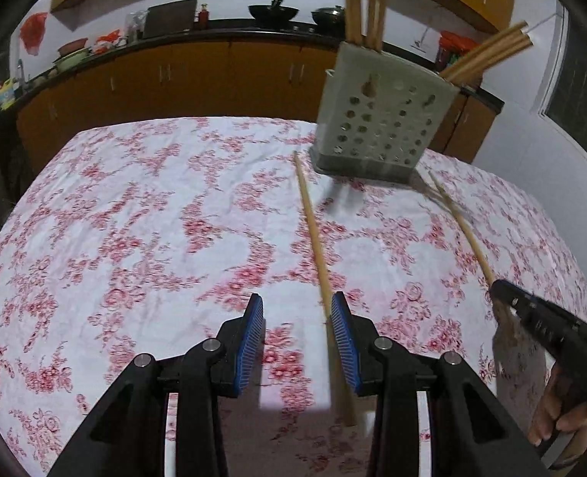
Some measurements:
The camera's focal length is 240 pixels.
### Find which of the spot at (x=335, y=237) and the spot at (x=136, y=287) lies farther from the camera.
The spot at (x=335, y=237).

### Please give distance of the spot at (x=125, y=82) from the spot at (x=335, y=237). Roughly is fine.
158 cm.

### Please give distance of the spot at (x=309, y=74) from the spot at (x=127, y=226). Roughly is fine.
128 cm.

